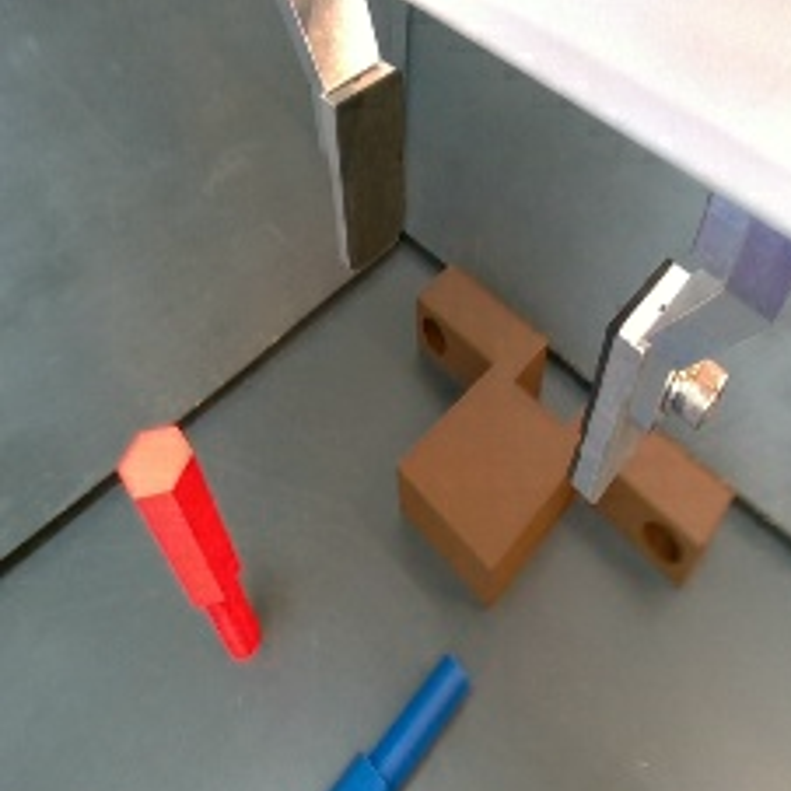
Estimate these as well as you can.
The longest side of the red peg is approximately 9.9 cm.
